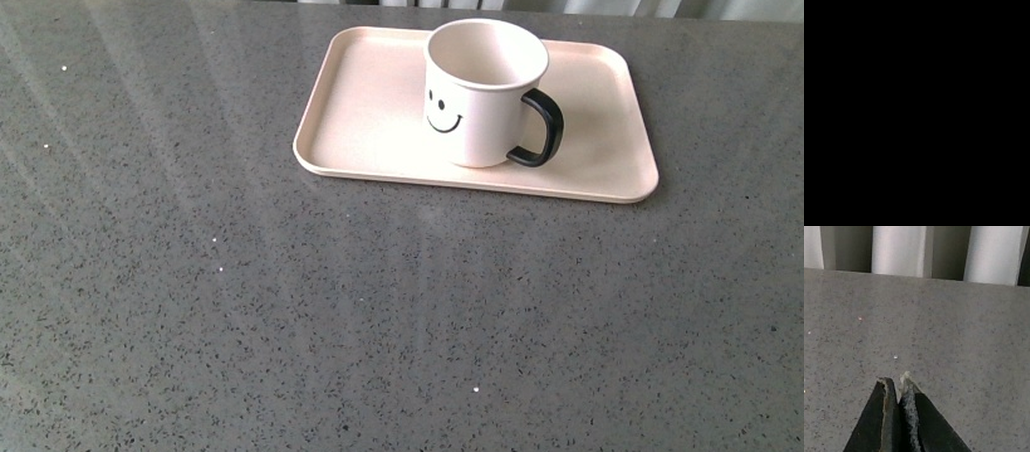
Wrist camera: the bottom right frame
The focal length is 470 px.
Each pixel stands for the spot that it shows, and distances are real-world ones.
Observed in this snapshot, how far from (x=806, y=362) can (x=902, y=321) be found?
13.8 cm

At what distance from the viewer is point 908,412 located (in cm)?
8.9

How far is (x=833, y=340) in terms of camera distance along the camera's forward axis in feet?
1.723

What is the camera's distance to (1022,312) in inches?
24.30

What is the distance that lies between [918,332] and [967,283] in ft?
0.480

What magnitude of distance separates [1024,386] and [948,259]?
253 mm

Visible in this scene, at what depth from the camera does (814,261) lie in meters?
0.650

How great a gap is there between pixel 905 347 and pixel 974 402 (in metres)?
0.104

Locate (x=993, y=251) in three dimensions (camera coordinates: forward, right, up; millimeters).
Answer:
(639, 101, 118)

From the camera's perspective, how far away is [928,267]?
2.161 feet

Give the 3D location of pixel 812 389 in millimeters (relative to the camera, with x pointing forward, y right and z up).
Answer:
(454, -102, -49)

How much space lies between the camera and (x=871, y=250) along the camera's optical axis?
26.96 inches

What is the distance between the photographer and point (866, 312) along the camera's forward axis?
581mm

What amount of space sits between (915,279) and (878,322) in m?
0.127

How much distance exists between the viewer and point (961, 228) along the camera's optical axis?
65.2cm

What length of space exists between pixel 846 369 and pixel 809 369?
1.53 inches

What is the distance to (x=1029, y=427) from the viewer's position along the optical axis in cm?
44.7

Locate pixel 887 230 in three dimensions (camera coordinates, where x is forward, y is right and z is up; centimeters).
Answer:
(61.7, -3.9, 14.6)
